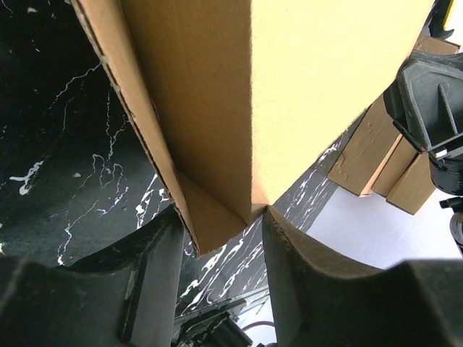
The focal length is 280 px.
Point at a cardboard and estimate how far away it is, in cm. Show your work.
Position in the image: (414, 188)
Opposite edges: (403, 175), (429, 195)
Size in pixels = √((429 − 403)² + (195 − 175)²) = 33 px
Real size ≈ 5.2 cm
Distance from the camera = focal length × real size / size in pixels = 280 × 5.2 / 33 = 44.1 cm
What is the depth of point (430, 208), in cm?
58.4
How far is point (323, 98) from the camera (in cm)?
12.2
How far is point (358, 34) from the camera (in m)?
0.115
